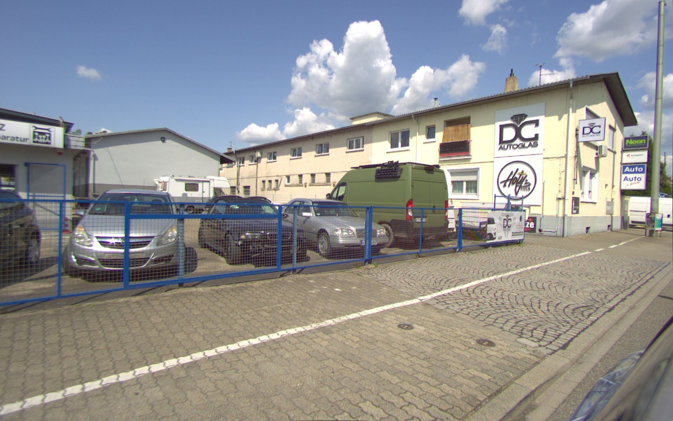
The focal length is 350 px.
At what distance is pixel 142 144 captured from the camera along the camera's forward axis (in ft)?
99.8

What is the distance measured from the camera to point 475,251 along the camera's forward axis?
10.4m

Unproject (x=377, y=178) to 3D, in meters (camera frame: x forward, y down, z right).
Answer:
(11.20, -0.88, 1.46)

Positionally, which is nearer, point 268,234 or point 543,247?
point 268,234

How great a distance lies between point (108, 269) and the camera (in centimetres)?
528

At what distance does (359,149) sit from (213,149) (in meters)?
15.3

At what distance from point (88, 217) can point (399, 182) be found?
7705mm

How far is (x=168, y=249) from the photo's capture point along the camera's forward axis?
18.8 ft

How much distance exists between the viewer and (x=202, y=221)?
5.17 meters

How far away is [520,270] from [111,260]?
7847 mm

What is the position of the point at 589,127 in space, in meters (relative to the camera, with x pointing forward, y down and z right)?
(16.38, -3.59, 12.09)

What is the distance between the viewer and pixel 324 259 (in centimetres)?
836

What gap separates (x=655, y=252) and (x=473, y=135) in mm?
10505

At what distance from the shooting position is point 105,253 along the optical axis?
5.28m

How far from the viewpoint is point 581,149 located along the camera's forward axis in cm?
1715

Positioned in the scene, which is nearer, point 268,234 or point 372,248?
point 268,234

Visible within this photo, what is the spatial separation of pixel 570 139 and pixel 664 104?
21.9 feet

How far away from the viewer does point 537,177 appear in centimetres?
1783

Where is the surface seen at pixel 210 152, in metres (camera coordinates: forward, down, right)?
(34.34, -5.09, -11.98)

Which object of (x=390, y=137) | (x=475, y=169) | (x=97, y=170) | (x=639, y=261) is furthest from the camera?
(x=97, y=170)

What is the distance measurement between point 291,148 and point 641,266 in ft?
98.3

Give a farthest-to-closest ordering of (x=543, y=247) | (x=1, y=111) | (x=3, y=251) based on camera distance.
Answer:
(x=1, y=111)
(x=543, y=247)
(x=3, y=251)

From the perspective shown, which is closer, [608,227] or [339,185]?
[339,185]
